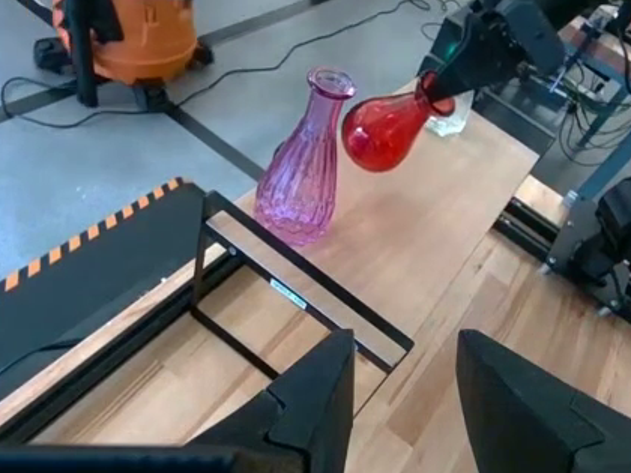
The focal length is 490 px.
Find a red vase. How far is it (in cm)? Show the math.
Pixel: (383, 122)
Endpoints: (348, 154), (427, 99)
Apparent size = sqrt((427 - 348)**2 + (154 - 99)**2) = 96 px
True size ~ 8.5 cm
Distance from the camera = focal length * true size / apparent size = 490 * 8.5 / 96 = 43.4 cm
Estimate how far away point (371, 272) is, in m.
0.434
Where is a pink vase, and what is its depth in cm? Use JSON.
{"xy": [296, 186], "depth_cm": 39.3}
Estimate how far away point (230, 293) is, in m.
0.545
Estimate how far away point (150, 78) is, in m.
1.877
